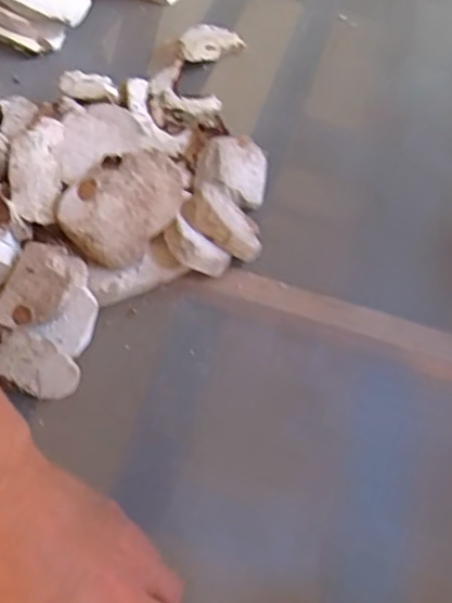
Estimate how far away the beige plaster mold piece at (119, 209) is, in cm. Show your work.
Edges: (78, 250), (170, 158)
Physical size ≈ 8.6 cm
Size in pixels = √((170 - 78)² + (250 - 158)²) = 130 px
Focal length ≈ 640 px
Distance from the camera = focal length × physical size / size in pixels = 640 × 8.6 / 130 = 42.3 cm
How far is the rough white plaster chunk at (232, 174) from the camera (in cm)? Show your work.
Edges: (243, 137), (243, 209)
Physical size ≈ 5.6 cm
Size in pixels = 209 - 137 = 72 px
Distance from the camera = focal length × physical size / size in pixels = 640 × 5.6 / 72 = 49.8 cm
